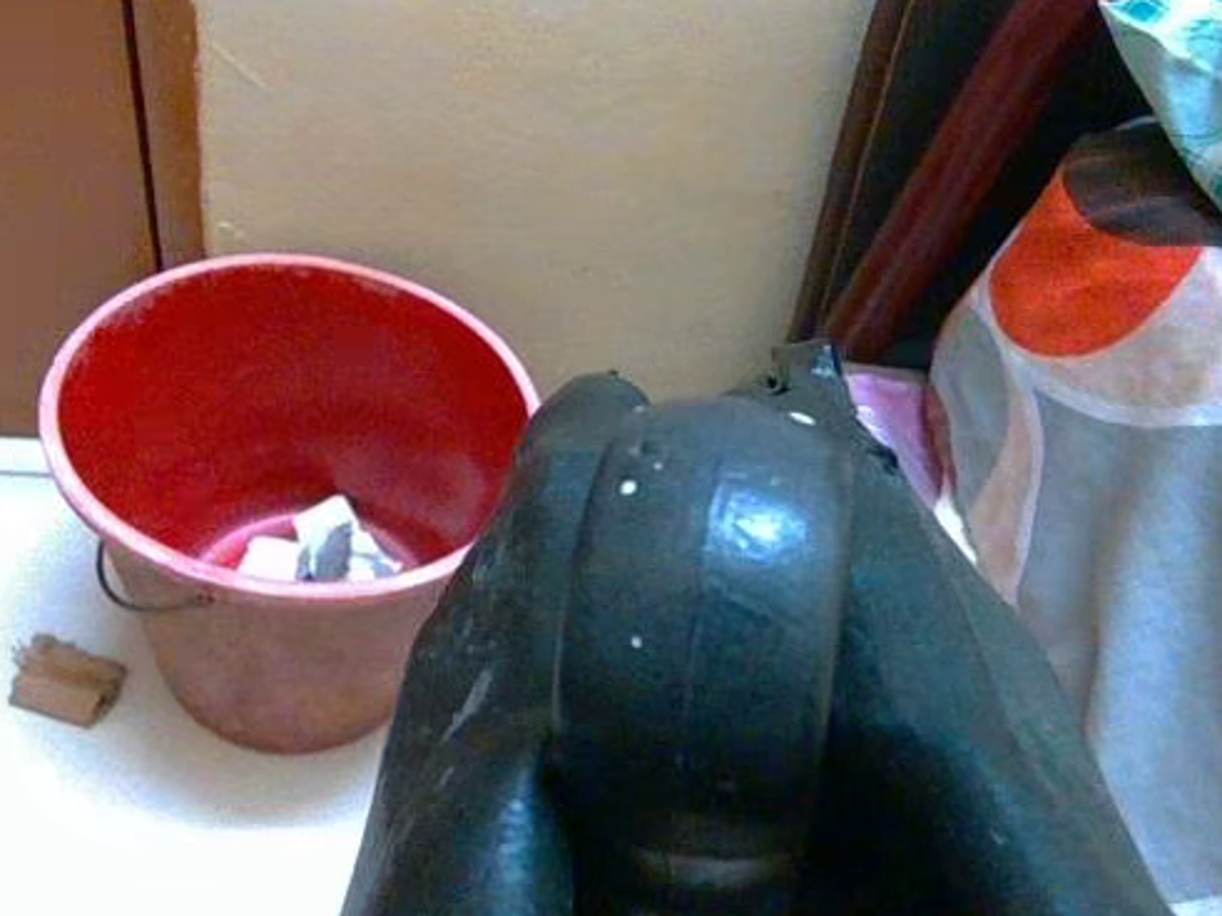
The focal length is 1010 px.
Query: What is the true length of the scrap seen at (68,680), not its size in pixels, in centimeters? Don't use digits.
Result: Eight centimetres.
